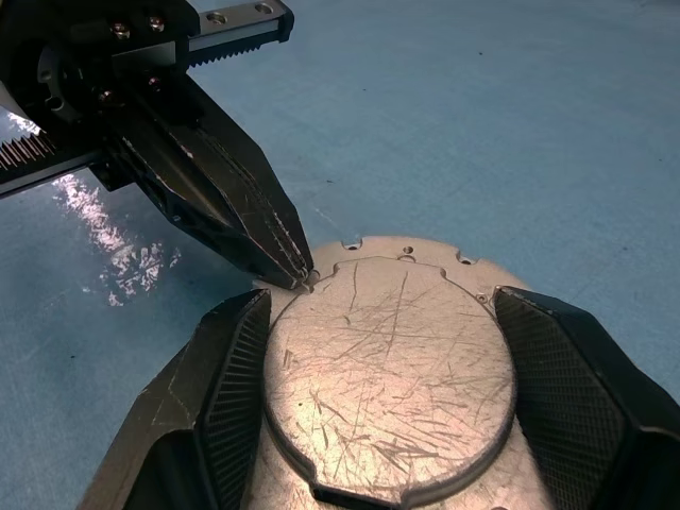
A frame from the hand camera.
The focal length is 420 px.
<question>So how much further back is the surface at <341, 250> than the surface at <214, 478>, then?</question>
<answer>Roughly 5.5 centimetres.</answer>
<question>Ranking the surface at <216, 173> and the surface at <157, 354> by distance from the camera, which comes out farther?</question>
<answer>The surface at <157, 354>.</answer>
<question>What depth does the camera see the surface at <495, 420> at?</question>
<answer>Roughly 8.0 centimetres.</answer>
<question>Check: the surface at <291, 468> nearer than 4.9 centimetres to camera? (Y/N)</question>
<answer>N.</answer>
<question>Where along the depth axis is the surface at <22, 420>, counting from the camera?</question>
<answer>Roughly 12.9 centimetres.</answer>
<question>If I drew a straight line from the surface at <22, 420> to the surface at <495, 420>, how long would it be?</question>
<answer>Roughly 13.9 centimetres.</answer>
